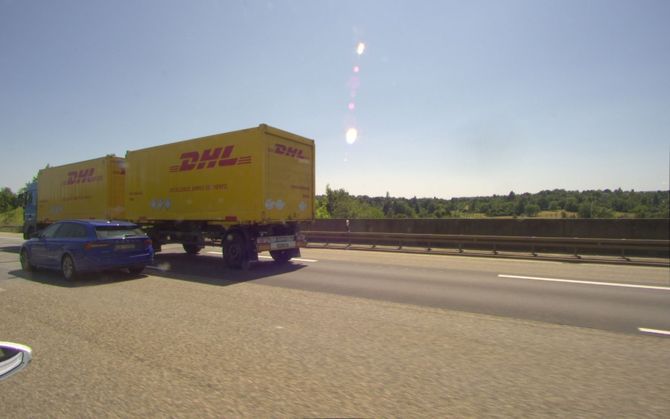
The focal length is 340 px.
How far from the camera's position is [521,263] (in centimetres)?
1170

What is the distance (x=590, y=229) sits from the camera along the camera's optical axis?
12753 millimetres

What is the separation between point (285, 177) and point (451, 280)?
5.42 m

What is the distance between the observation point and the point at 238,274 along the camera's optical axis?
9.18 m

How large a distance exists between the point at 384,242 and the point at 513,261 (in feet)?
20.4

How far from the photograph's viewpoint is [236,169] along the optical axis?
10.2 m

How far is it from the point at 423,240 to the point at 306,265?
6.13m

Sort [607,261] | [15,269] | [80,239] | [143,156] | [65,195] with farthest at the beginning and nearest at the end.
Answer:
[65,195] > [143,156] > [607,261] > [15,269] > [80,239]

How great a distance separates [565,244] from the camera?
1221 cm

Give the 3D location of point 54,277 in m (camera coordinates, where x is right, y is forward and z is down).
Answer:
(-7.12, 8.69, 1.50)

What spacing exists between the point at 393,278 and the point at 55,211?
1779 cm

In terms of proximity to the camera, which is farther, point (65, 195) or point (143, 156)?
point (65, 195)

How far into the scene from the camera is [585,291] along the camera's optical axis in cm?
711

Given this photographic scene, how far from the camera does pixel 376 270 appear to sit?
10.1m

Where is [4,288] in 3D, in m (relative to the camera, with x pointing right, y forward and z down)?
(-7.01, 7.25, 1.47)

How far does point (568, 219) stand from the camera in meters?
13.1

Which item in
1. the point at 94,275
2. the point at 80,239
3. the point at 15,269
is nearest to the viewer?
the point at 80,239

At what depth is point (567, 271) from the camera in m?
9.94

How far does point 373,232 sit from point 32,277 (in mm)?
13039

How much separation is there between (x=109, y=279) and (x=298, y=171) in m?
5.71

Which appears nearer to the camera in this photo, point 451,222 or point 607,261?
point 607,261

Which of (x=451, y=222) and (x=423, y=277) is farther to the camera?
(x=451, y=222)

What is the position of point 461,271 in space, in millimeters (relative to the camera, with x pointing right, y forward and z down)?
(3667, 9939, 1554)
